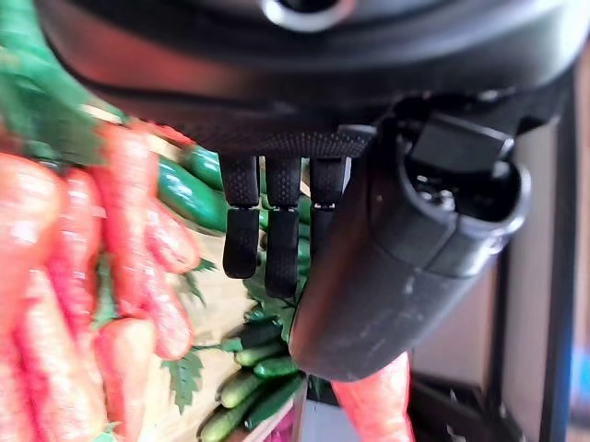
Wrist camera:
Depth of the surface at (232, 235) from the viewer, in m? Number only.
0.145
How far into the scene is the surface at (192, 207), counting from the camera, in m? Number only.
0.281
What's the camera's distance to the surface at (348, 265), in m? Number only.
0.063
